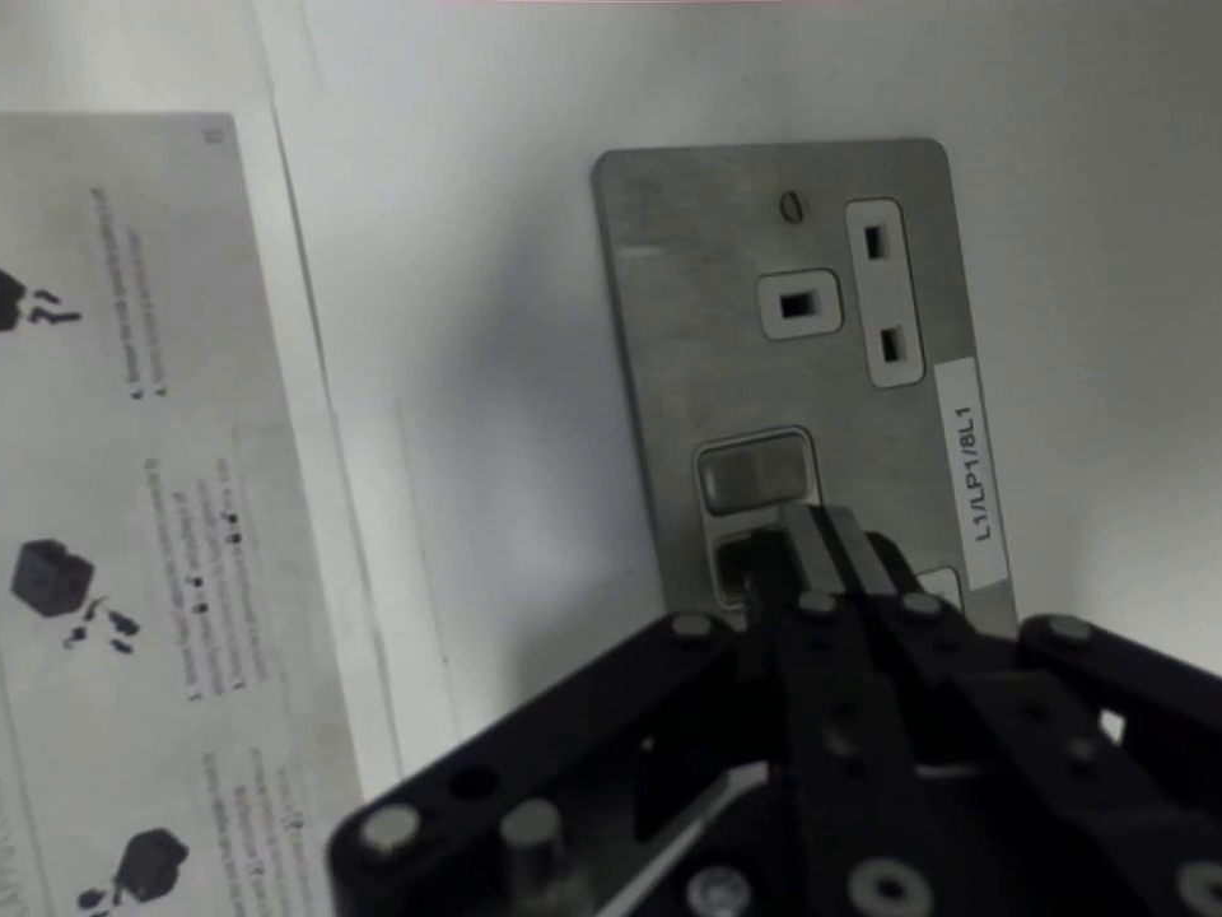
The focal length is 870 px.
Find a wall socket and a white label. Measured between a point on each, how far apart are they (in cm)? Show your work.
Wall socket: pixel (780, 246), depth ≈ 17.8 cm
White label: pixel (956, 373), depth ≈ 19.6 cm
Offset across the image ≈ 4.9 cm
Depth offset = 19.6 - 17.8 = 1.8 cm
Distance = √(offset across the image² + depth offset²) = √(4.9² + 1.8²) = 5.2 cm
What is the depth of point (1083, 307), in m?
0.21
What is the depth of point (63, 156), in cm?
12.8
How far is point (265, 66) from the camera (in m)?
0.14
